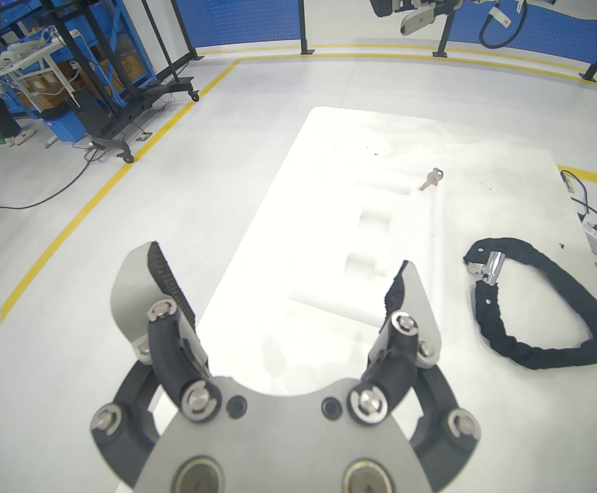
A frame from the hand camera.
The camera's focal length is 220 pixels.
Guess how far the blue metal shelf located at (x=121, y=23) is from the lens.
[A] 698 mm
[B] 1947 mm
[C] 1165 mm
B

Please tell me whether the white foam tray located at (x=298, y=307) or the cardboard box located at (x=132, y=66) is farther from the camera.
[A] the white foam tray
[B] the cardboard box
B

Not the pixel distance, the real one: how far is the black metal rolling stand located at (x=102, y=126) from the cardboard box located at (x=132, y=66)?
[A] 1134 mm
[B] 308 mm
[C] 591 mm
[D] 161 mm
A

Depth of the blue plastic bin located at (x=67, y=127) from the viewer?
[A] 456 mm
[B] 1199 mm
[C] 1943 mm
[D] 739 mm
C

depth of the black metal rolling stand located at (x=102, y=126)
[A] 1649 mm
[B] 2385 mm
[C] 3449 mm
A

